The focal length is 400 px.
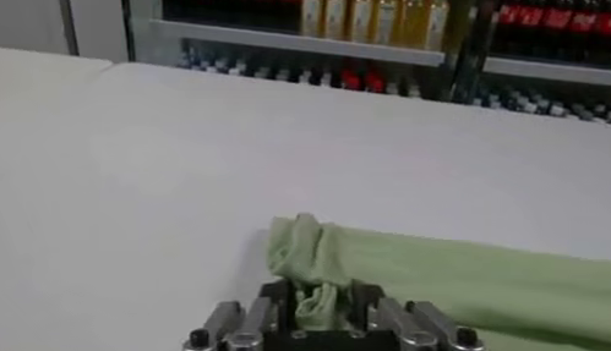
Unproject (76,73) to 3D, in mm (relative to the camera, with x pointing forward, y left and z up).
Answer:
(531, 304, 134)

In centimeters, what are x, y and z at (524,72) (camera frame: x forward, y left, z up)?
(121.8, -65.4, 30.6)

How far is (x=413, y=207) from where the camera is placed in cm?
35.2

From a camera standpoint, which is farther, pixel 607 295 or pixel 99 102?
pixel 99 102

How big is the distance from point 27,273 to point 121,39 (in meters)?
1.918

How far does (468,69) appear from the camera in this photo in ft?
3.737

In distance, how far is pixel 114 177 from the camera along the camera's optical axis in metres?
0.341

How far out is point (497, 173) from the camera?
0.420 m

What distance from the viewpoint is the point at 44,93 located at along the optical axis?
18.49 inches

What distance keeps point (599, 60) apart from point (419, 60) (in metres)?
0.532

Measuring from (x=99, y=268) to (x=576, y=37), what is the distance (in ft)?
4.530

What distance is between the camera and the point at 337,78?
1406 millimetres

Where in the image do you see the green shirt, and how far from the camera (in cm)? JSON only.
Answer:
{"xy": [491, 290], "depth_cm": 25.8}

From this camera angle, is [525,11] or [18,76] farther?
[525,11]

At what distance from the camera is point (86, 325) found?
21.9 cm

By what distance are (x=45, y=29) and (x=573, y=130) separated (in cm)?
218.4

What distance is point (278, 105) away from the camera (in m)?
0.504

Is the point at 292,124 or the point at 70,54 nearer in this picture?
the point at 292,124
